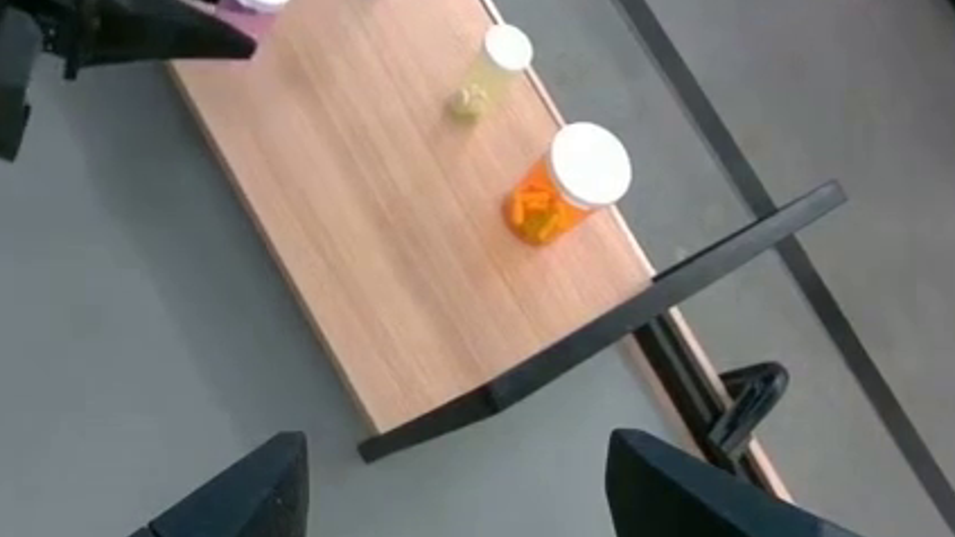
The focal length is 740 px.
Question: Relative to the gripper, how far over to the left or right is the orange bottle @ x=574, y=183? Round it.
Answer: 7 cm to the right.

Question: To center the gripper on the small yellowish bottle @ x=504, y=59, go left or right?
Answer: Right.

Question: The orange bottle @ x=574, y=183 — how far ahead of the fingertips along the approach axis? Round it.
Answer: 27 cm.

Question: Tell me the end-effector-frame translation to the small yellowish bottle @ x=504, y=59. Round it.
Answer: 4 cm to the right; 6 cm up; 31 cm forward.

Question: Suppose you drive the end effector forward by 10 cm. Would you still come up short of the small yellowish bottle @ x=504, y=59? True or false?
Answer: True.

